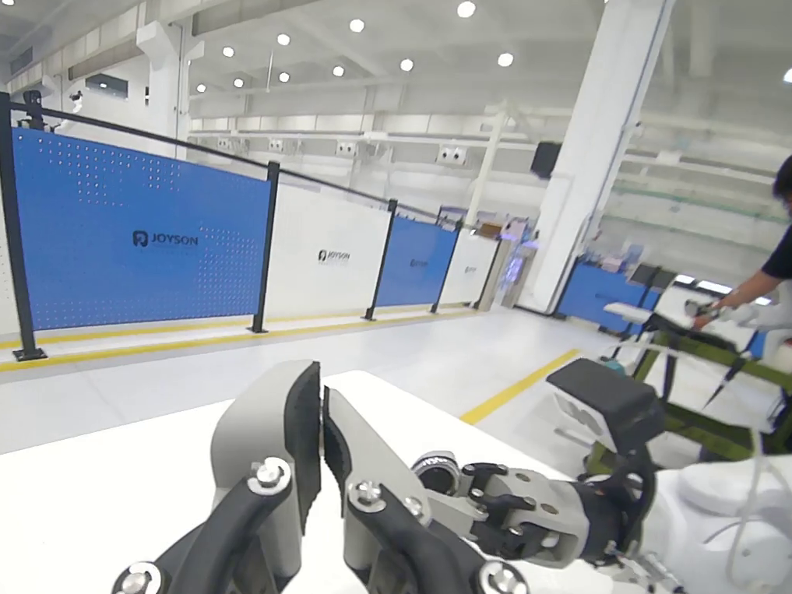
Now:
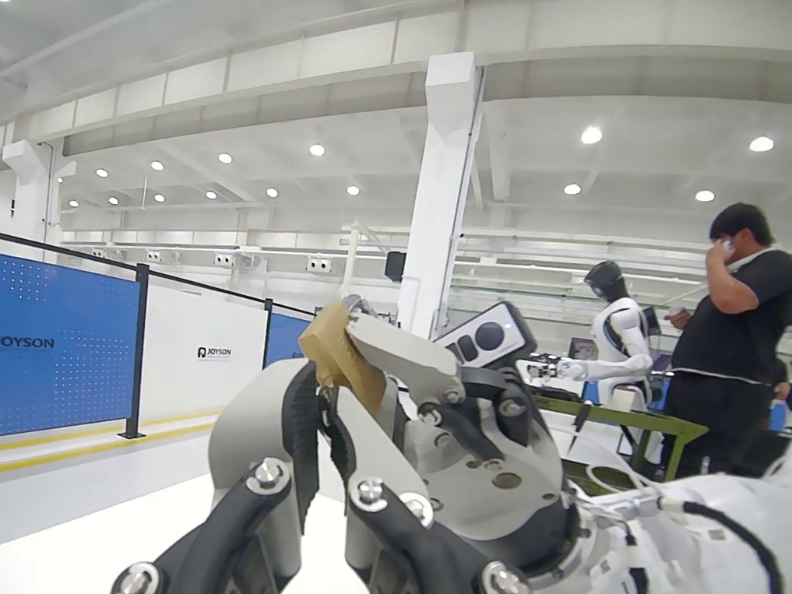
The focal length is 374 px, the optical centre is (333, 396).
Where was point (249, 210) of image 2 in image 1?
[379, 88]
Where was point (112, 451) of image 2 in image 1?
[240, 343]
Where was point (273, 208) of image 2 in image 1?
[406, 84]
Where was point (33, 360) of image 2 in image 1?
[181, 256]
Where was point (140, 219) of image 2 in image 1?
[264, 102]
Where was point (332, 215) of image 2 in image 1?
[476, 92]
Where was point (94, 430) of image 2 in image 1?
[227, 322]
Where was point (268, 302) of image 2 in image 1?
[392, 203]
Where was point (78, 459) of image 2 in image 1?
[215, 346]
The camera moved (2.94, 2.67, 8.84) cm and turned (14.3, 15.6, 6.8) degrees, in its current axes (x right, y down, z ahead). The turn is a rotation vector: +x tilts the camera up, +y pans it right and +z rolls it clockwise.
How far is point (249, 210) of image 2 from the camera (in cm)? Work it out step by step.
Same point in image 1: (379, 88)
Lens distortion: too large to triangulate
Depth by eye ≈ 658.6 cm
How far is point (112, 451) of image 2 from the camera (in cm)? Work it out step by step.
Same point in image 1: (240, 343)
Lens distortion: small
Without the rotation = (240, 343) rotated by (-14.3, -15.6, -6.8) degrees = (120, 456)
Parallax in x = 120 − 112 = 8 px, too small to triangulate
Depth by eye ≈ 219.7 cm
